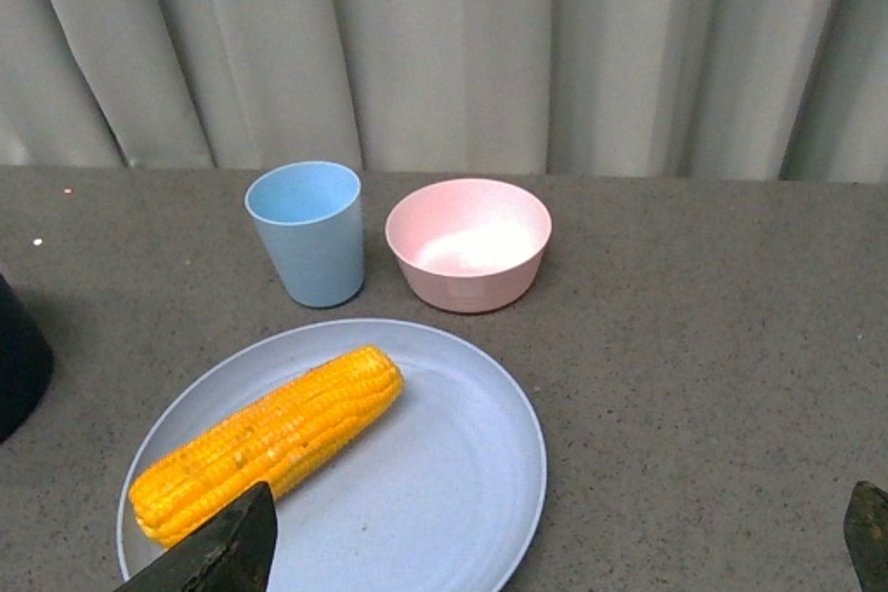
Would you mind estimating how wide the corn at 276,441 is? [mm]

Roughly 49mm.

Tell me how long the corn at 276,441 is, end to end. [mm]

It measures roughly 154mm.

